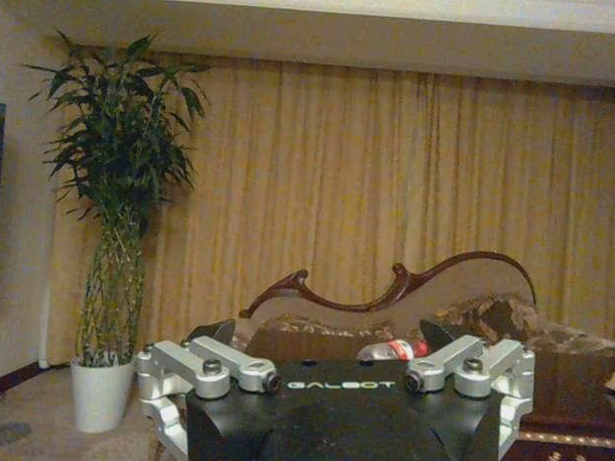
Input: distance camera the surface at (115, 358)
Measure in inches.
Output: 82.5
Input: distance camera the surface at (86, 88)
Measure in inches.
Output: 83.1
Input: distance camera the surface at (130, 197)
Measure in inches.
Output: 82.4
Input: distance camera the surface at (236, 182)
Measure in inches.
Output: 109.5
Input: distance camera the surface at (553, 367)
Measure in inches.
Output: 36.1
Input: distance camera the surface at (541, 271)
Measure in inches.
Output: 109.7
